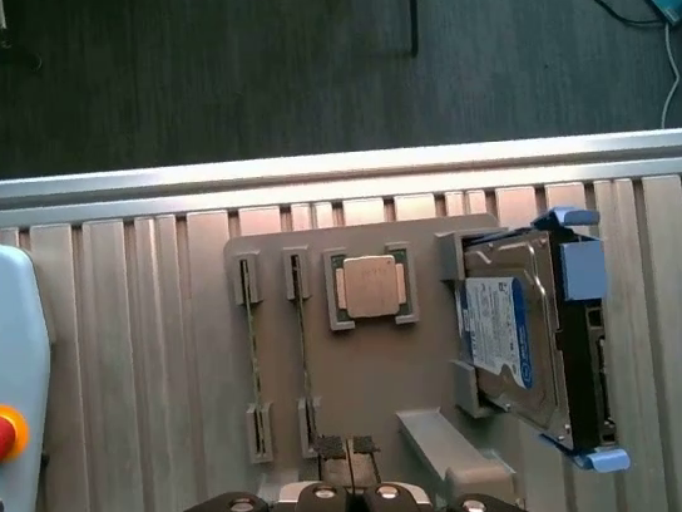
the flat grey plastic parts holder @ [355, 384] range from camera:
36.6 cm
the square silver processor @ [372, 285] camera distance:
35.8 cm
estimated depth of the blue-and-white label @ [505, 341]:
28.5 cm
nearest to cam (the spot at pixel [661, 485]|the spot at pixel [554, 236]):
the spot at pixel [554, 236]
